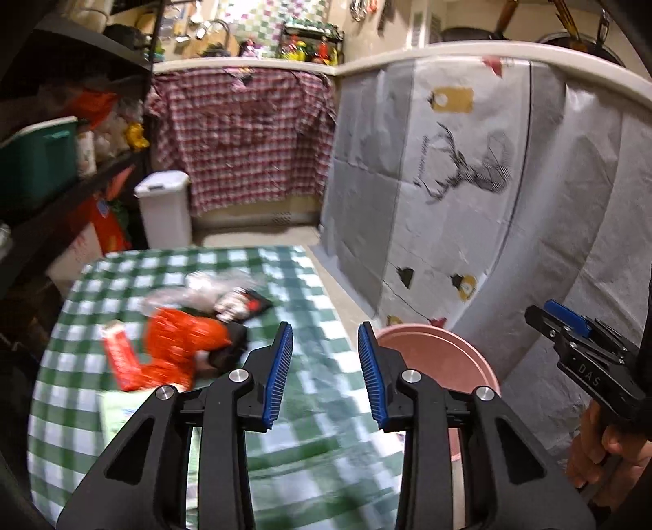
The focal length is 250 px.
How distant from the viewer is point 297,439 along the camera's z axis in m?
0.206

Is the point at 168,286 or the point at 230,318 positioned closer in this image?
the point at 230,318

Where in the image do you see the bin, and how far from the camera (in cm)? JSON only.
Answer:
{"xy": [431, 350], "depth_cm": 42.3}

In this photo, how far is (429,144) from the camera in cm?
48.7

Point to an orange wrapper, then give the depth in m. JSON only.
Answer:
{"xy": [179, 347], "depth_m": 0.208}

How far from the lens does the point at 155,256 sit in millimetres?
419

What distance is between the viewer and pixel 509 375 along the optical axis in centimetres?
35.2

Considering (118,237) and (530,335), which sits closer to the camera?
(530,335)

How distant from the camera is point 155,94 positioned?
2.088ft

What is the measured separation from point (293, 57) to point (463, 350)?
1.615 metres

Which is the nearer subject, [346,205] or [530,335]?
[530,335]

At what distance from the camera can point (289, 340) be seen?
0.112 metres

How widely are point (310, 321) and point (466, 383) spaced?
310 millimetres

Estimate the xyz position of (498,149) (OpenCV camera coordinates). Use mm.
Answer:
(313, -211, 339)

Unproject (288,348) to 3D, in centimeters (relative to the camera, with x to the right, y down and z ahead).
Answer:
(-1.7, 3.8, 10.8)

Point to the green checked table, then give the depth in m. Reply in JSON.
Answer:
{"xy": [309, 460], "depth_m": 0.188}

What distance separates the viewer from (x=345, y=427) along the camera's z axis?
0.223 meters

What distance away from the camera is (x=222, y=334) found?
24.8 cm

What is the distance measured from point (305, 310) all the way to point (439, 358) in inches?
10.79

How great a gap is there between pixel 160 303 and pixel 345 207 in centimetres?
78.2
